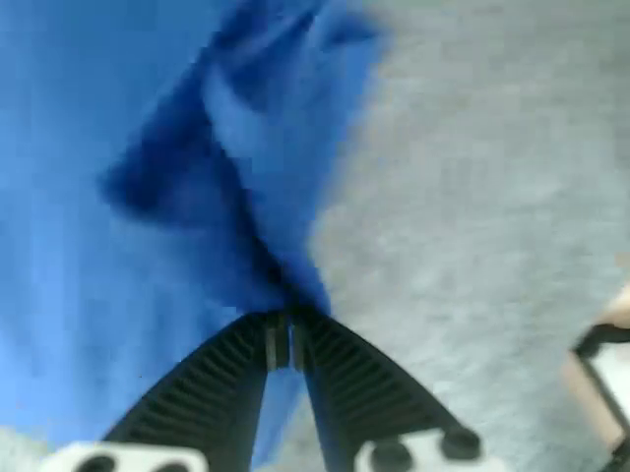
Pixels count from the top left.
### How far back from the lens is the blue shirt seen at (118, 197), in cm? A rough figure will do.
It's roughly 14 cm from the lens.

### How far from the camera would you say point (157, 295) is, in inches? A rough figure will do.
It's about 6 in away.

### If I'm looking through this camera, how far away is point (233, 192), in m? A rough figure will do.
Close to 0.14 m.

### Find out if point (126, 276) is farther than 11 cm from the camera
Yes.

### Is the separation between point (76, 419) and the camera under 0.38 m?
Yes.

